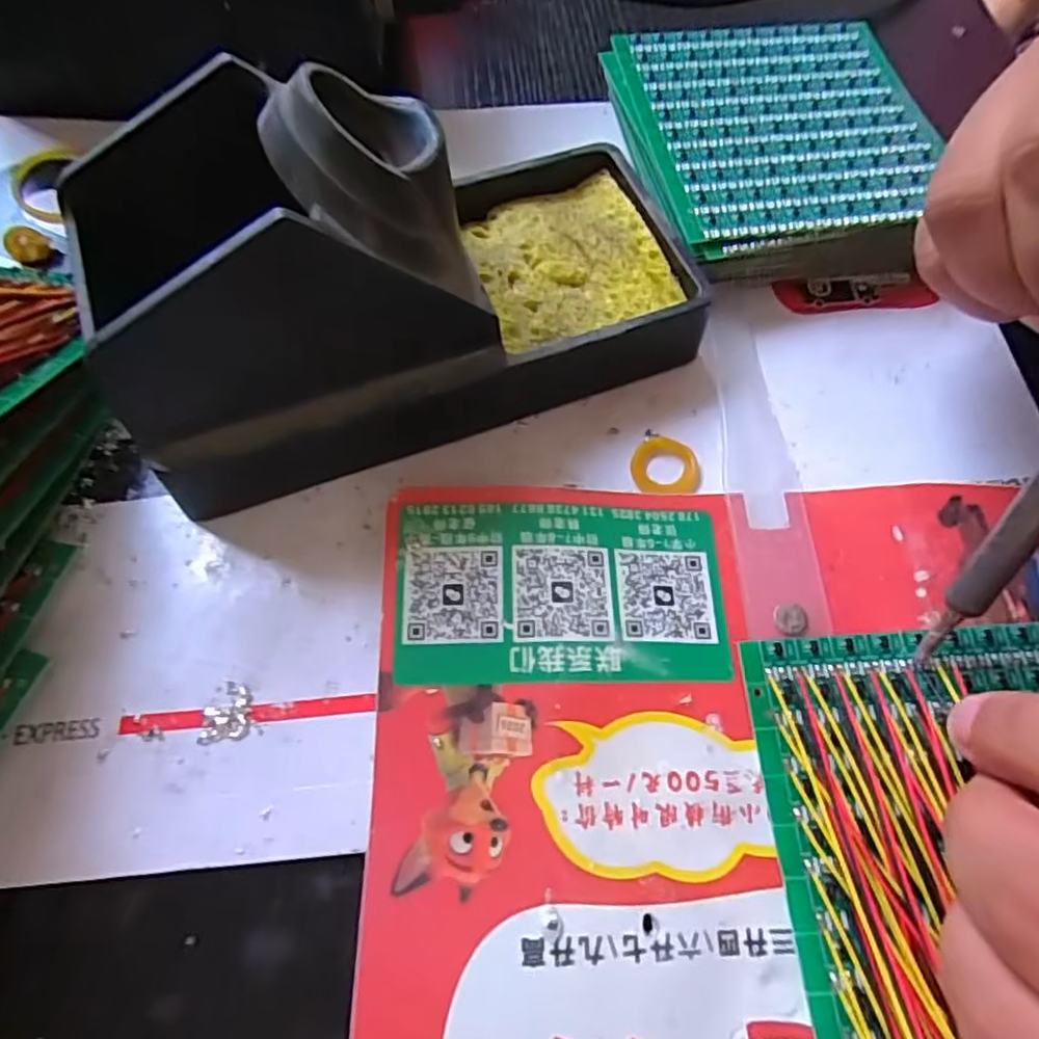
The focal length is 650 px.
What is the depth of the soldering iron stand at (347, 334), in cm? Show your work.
Opposite edges: (81, 331), (625, 155)
True size: about 14.3 cm
Apparent size = sqrt((625 - 81)^2 + (331 - 155)^2) = 572 px
Distance = focal length * true size / apparent size = 650 * 14.3 / 572 = 16.2 cm
